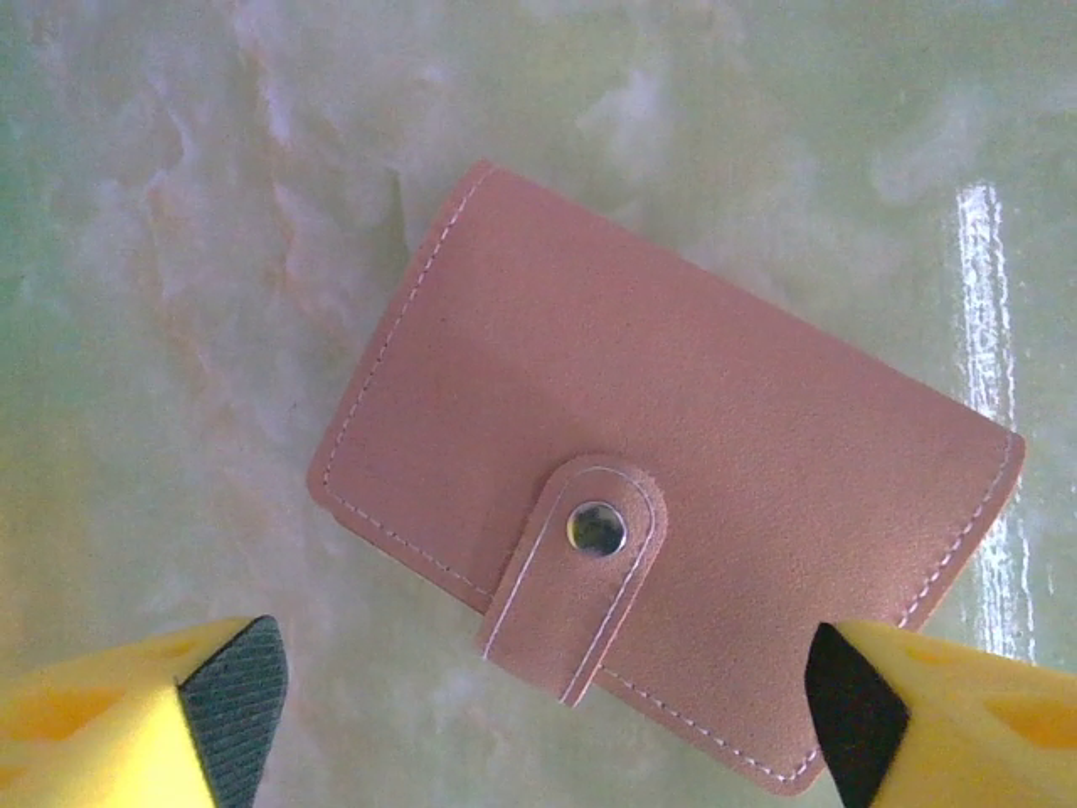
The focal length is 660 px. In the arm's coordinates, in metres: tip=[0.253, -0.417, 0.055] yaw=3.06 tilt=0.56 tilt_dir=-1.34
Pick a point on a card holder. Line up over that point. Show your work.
Card holder: pixel (657, 475)
Where the gripper would land: (568, 578)
Error right in the picture: about 0.015 m
Error up in the picture: about 0.018 m
Picture right, in the arm's axes = (cos(yaw), sin(yaw)) = (cos(3.06), sin(3.06)) = (-0.997, 0.082)
Picture up, in the arm's axes = (-sin(yaw), cos(yaw)) = (-0.082, -0.997)
Move = error right * picture right + error up * picture up = 0.015 * (-0.997, 0.082) + 0.018 * (-0.082, -0.997) = (-0.016, -0.017) m
New position = tip + move = (0.253, -0.417) + (-0.016, -0.017) = (0.237, -0.434) m
Length of the move = sqrt((-0.016)^2 + (-0.017)^2) = 0.023 m
Lined up already (within 0.02 m)? 0.023 >= 0.02, so no
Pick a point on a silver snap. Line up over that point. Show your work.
Silver snap: pixel (596, 526)
Where the gripper would land: (568, 578)
Error right in the picture: about 0.004 m
Error up in the picture: about 0.009 m
Picture right, in the arm's axes = (cos(yaw), sin(yaw)) = (cos(3.06), sin(3.06)) = (-0.997, 0.082)
Picture up, in the arm's axes = (-sin(yaw), cos(yaw)) = (-0.082, -0.997)
Move = error right * picture right + error up * picture up = 0.004 * (-0.997, 0.082) + 0.009 * (-0.082, -0.997) = (-0.005, -0.009) m
New position = tip + move = (0.253, -0.417) + (-0.005, -0.009) = (0.248, -0.426) m
Length of the move = sqrt((-0.005)^2 + (-0.009)^2) = 0.010 m
Lined up already (within 0.02 m)? 0.010 < 0.02, so yes
